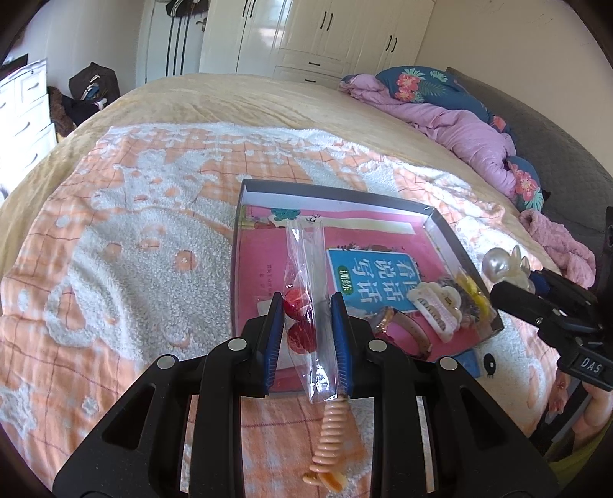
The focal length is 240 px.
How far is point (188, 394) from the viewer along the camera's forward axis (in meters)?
0.061

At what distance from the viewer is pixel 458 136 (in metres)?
0.895

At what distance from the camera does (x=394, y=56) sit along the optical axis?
75.53 inches

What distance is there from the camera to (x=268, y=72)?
1.939 meters

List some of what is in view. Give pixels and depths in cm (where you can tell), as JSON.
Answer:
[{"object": "orange-and-white towel", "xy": [146, 214], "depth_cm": 23.6}, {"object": "clear plastic bag", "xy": [307, 248]}, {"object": "peach spiral hair tie", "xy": [329, 432]}, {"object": "brown headband", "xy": [406, 333], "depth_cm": 21.4}]

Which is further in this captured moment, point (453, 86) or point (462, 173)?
point (453, 86)

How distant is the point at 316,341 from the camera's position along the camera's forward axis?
0.368 ft

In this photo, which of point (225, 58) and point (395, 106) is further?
point (225, 58)

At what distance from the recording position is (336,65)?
1985mm

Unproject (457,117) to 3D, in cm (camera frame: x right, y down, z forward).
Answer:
(76.7, -64.6, 88.7)

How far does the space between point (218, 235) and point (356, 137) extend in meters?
0.550

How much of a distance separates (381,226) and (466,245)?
0.621ft

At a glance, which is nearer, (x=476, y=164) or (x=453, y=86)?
(x=476, y=164)

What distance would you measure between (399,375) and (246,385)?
0.049 m

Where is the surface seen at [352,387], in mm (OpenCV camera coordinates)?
(15, 46, 65)

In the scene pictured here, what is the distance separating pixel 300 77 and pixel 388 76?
1.416m

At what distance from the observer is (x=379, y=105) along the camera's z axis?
1227 millimetres

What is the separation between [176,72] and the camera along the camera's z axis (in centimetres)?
203.7
